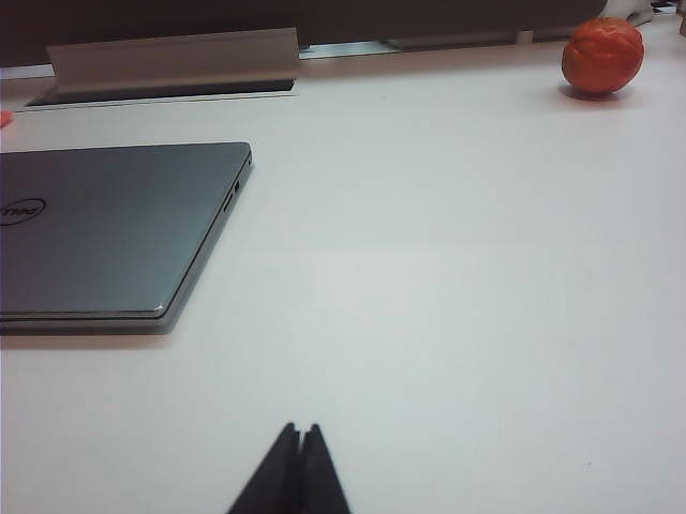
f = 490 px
**Question:** How far is it from the fingertips to the silver-grey laptop at x=108, y=229, in meters? Roughly is fine.
**Answer:** 0.31 m

